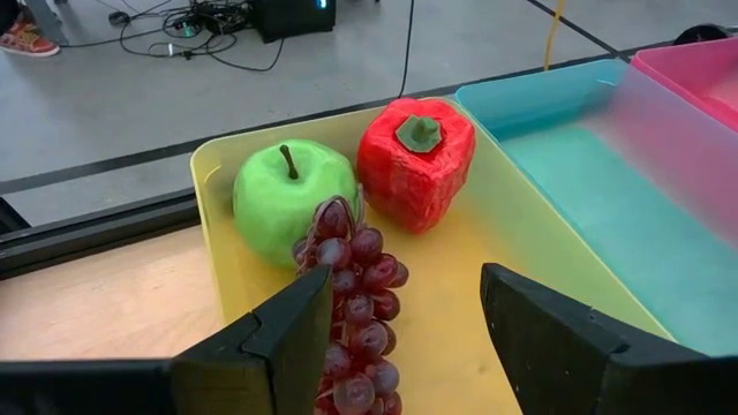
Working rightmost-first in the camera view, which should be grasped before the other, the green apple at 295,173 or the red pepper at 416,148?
the red pepper
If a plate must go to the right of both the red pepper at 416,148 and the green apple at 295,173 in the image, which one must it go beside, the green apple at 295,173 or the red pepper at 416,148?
the red pepper
